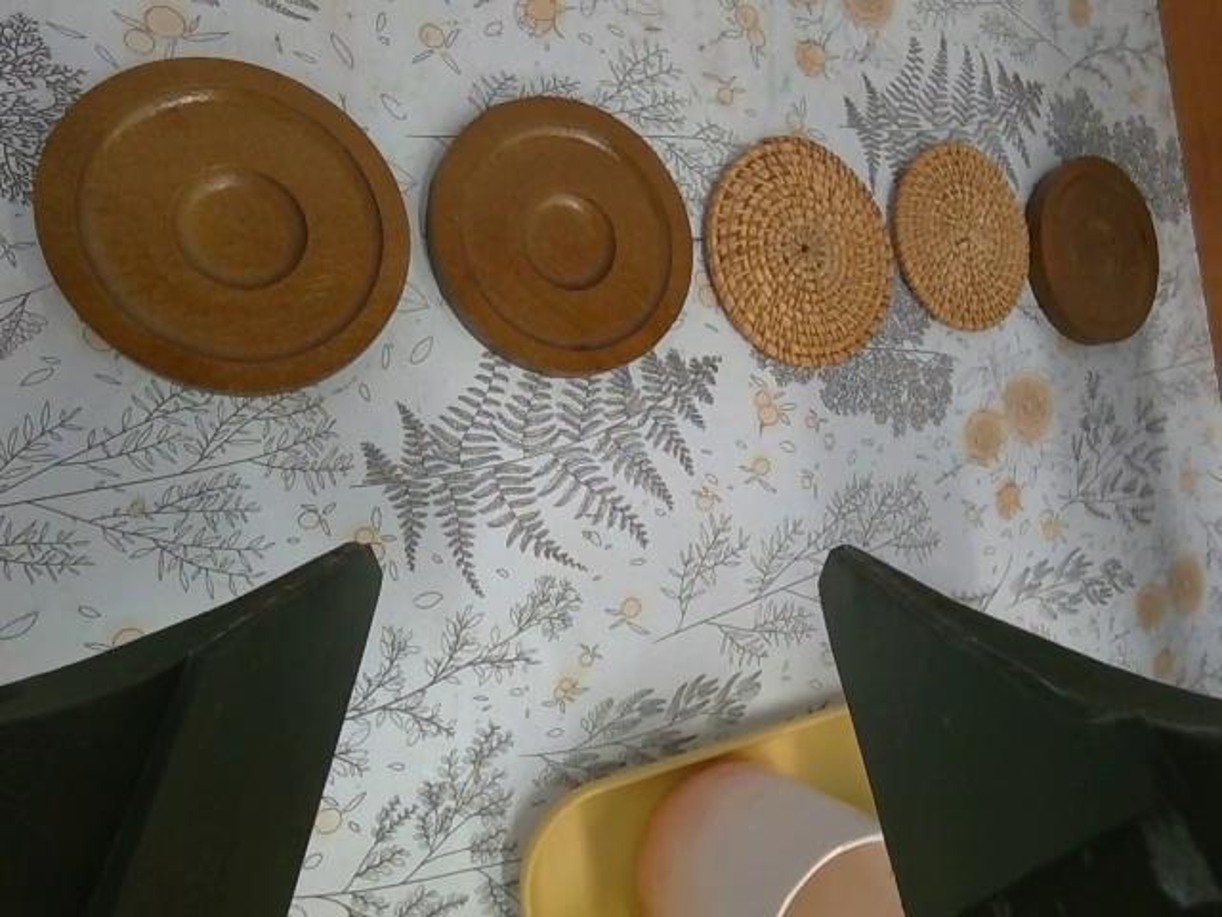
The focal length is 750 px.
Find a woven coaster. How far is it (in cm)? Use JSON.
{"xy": [799, 247], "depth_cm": 34.1}
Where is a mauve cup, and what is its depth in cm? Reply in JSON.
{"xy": [745, 841], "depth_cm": 25.3}
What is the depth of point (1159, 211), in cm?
47.1
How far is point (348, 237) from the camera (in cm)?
25.4
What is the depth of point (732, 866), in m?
0.25
